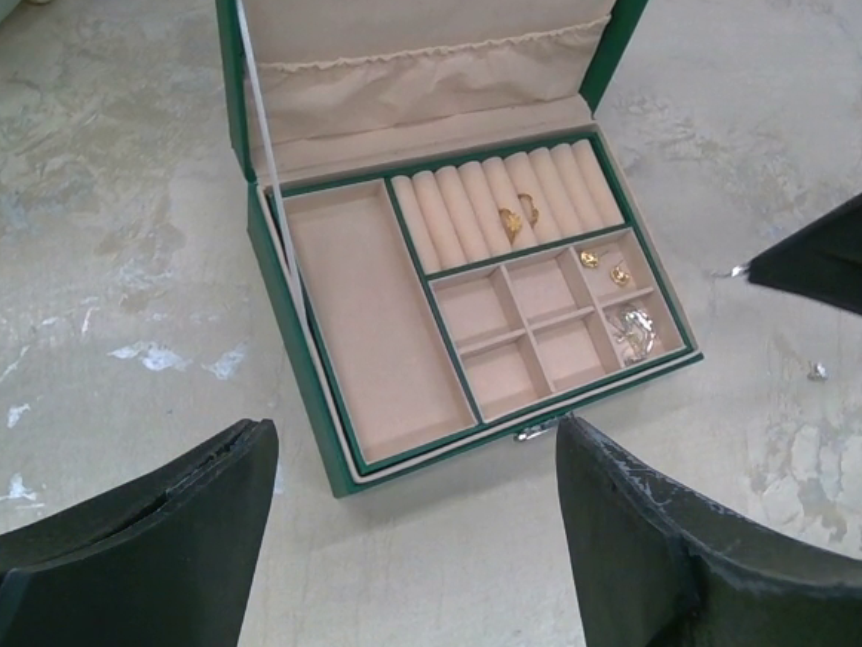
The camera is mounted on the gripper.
Is the green jewelry box at pixel <478, 310> to the left or right of the gripper in the image?
right
If the goal is alignment with the gold earring at pixel <509, 218>, is the correct sideways move for the gripper right or left?
right
Is 40 cm of forward travel enough to carry the fingertips beyond the point where they line up with the gold earring at pixel <509, 218>? Answer yes or no.
yes
